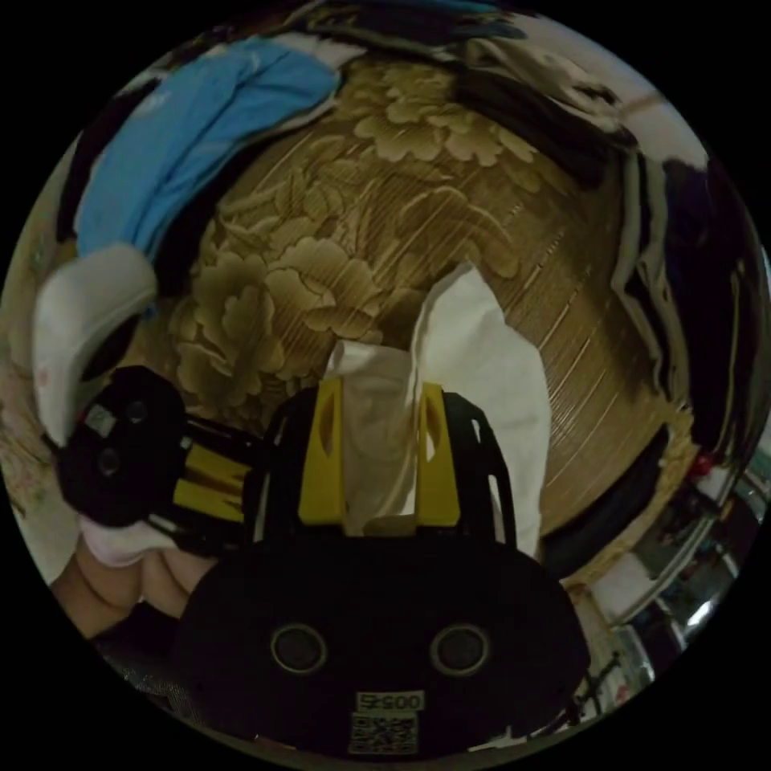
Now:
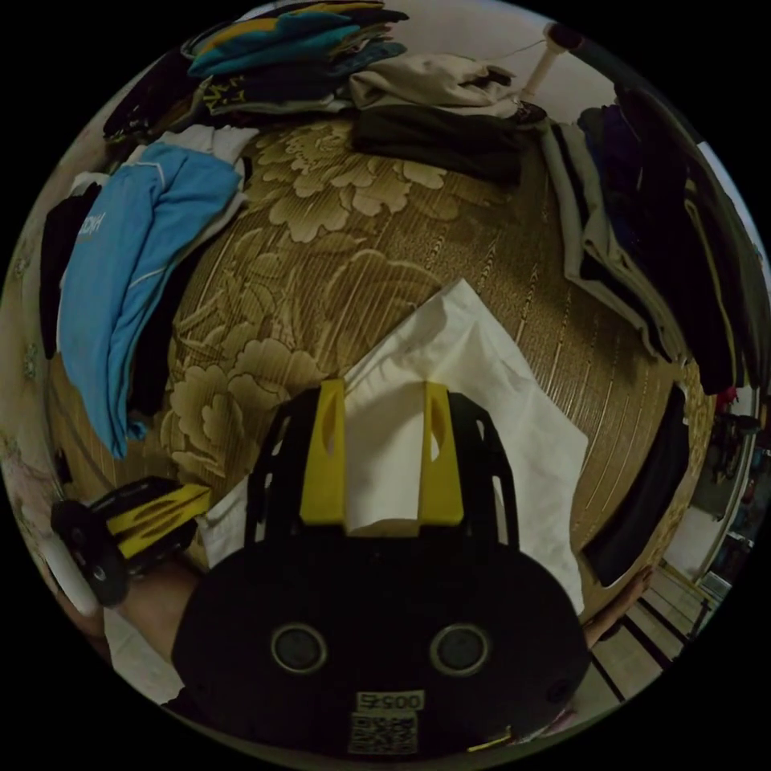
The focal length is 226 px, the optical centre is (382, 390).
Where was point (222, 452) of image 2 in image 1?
[237, 349]
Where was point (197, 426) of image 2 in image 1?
[215, 316]
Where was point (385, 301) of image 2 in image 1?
[457, 239]
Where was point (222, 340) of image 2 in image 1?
[271, 230]
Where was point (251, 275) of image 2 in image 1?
[323, 176]
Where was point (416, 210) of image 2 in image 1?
[503, 172]
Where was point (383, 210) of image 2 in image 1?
[473, 159]
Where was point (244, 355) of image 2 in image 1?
[294, 249]
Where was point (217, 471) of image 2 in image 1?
[223, 370]
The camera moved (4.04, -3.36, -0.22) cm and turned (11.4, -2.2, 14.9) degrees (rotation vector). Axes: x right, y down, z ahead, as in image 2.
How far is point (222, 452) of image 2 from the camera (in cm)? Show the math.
Match in image 1: (237, 349)
Lens distortion: too large to triangulate
Depth by eye ≈ 21.4 cm
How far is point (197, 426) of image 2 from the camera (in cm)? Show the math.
Match in image 1: (215, 316)
Lens distortion: too large to triangulate
Depth by eye ≈ 21.3 cm
